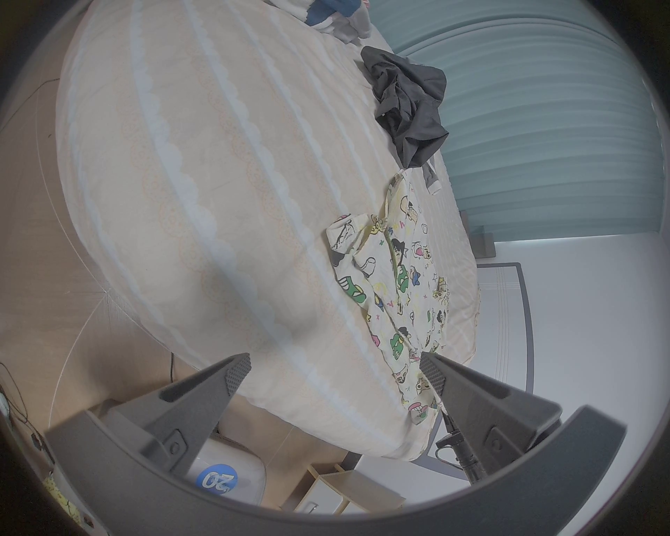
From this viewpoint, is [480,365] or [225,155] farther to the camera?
[480,365]

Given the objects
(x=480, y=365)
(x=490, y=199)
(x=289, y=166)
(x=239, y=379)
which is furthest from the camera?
(x=490, y=199)

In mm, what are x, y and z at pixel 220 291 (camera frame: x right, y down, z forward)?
(-86, 18, 122)

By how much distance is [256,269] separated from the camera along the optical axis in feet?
0.46

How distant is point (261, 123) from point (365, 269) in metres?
0.20

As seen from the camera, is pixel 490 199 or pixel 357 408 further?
pixel 490 199

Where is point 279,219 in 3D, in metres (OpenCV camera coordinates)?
(-0.050, -0.044, 0.158)

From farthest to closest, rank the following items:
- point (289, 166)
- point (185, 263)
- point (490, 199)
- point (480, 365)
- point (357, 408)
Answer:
point (490, 199), point (480, 365), point (357, 408), point (289, 166), point (185, 263)

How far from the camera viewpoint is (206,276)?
116 millimetres

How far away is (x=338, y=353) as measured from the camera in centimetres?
20.5

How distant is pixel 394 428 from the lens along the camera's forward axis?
31.6cm

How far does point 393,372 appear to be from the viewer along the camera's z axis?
0.30 meters

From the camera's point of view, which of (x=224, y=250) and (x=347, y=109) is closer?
(x=224, y=250)

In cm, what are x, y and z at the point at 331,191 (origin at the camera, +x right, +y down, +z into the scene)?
(-0.4, -9.3, 20.8)

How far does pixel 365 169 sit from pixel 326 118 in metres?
0.10

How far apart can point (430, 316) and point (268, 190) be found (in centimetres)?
44.0

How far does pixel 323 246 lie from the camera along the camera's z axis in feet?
0.64

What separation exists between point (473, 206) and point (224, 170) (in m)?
1.87

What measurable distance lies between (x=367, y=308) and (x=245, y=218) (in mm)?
176

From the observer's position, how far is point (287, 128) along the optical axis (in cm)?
16.4

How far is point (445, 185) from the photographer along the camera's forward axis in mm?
847

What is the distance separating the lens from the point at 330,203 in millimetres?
207

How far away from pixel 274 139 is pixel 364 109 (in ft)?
0.84
